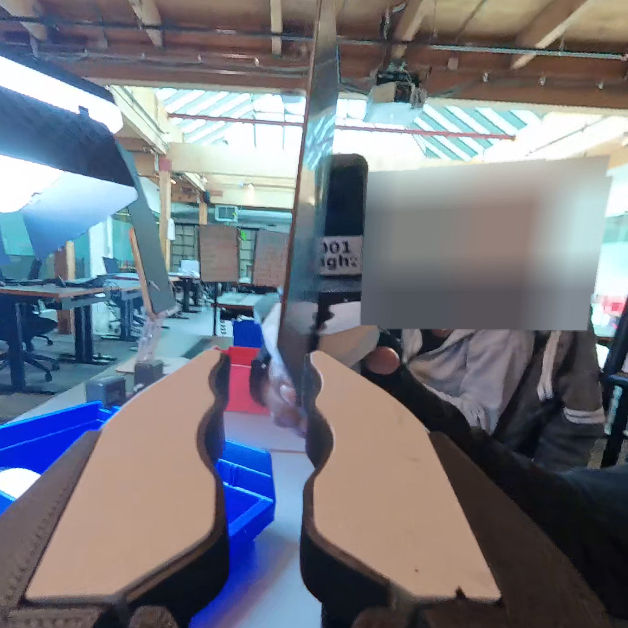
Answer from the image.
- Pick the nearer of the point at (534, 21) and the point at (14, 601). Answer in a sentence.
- Looking at the point at (534, 21) and the point at (14, 601), what sits nearer the lens is the point at (14, 601).
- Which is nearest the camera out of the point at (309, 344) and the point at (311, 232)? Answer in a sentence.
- Between the point at (309, 344) and the point at (311, 232), the lens is nearest to the point at (311, 232).
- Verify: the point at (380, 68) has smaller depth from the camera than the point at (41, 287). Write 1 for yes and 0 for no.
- 0
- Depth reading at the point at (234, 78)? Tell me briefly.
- The depth of the point at (234, 78) is 5.17 meters.
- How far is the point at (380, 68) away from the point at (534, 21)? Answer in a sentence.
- The Euclidean distance from the point at (380, 68) to the point at (534, 21) measures 1.42 meters.
